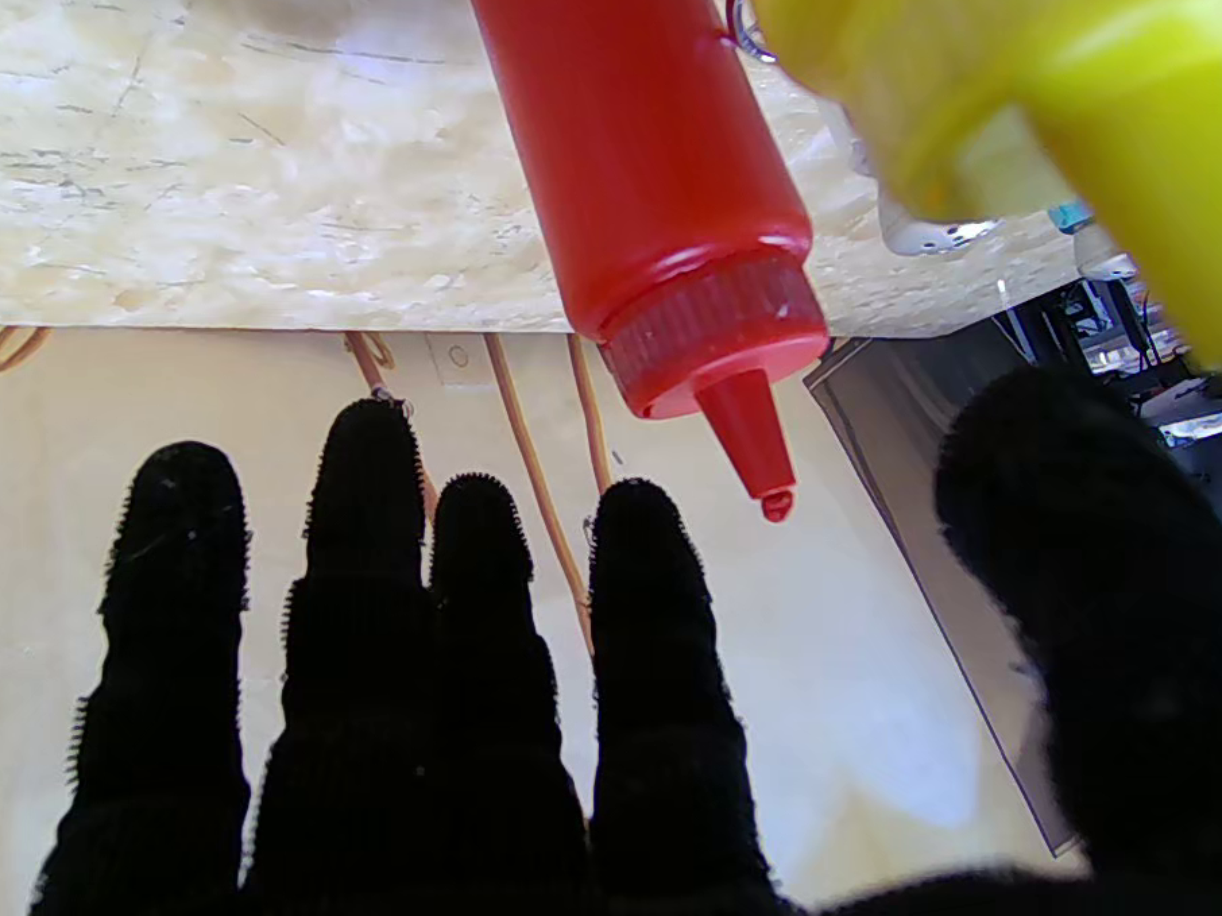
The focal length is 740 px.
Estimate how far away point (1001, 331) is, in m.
0.90
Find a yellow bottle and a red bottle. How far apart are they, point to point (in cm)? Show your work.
Yellow bottle: at (1045, 70), depth ≈ 5.1 cm
Red bottle: at (675, 219), depth ≈ 11.9 cm
Gap in the image plane ≈ 1.6 cm
Depth gap = 11.9 − 5.1 = 6.8 cm
Straight-line distance = √(gap in the image plane² + depth gap²) = √(1.6² + 6.8²) = 7.0 cm
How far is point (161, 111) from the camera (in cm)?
21.6
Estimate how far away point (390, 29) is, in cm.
20.8
